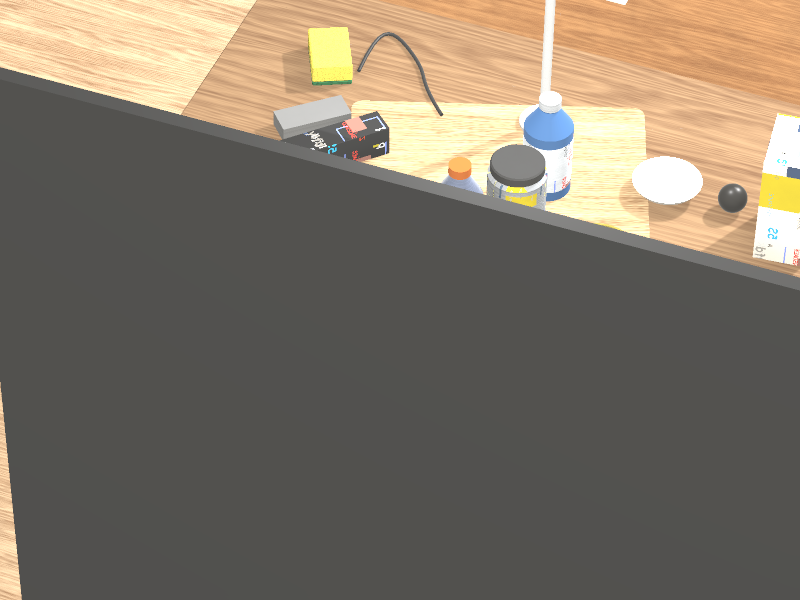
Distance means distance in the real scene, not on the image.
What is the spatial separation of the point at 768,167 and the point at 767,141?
0.288 m

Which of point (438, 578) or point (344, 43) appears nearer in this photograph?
point (438, 578)

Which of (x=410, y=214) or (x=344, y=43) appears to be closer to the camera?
(x=410, y=214)

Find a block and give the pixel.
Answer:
(310,116)

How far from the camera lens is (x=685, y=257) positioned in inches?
145.29

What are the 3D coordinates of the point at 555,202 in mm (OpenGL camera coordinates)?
(210, 131, -4499)

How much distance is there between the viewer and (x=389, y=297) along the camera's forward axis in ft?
12.789

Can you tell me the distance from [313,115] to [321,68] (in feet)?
0.304

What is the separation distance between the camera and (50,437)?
429.8 centimetres

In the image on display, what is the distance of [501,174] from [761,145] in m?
0.454

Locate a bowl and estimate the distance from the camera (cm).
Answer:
(667, 180), 452.9 cm

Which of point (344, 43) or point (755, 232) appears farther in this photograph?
point (344, 43)

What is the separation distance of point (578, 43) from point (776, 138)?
69.4 centimetres

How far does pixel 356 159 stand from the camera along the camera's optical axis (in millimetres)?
4546

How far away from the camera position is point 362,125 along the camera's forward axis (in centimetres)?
453.8

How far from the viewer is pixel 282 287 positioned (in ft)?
12.971

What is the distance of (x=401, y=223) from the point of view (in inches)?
150.03

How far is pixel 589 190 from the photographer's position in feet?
14.822

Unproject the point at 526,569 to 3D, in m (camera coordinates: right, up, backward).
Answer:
(0.156, -0.333, -4.127)
